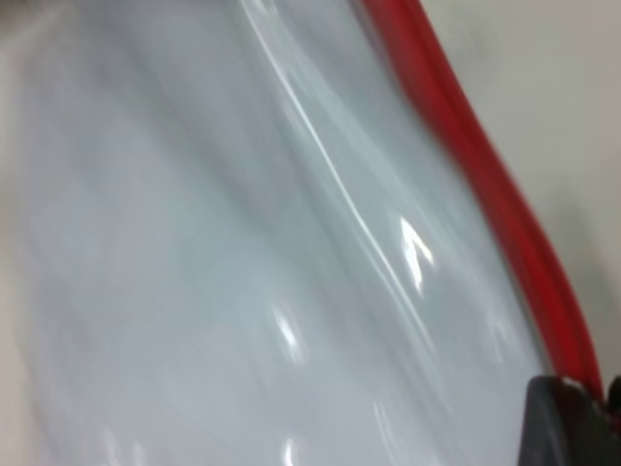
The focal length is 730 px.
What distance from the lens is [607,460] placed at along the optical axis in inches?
3.80

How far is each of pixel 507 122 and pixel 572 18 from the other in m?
0.041

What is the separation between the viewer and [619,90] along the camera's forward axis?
203 millimetres

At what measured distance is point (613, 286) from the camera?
17.0cm

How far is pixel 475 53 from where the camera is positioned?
237 millimetres

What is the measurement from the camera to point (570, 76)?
21.4cm

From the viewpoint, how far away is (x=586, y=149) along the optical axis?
19.7 cm

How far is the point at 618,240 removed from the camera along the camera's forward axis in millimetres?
177

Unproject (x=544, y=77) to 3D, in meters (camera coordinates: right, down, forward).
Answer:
(0.070, -0.046, 0.219)

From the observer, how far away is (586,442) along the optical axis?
0.102 metres

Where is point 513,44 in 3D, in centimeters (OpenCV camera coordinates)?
(6.4, -5.9, 23.2)
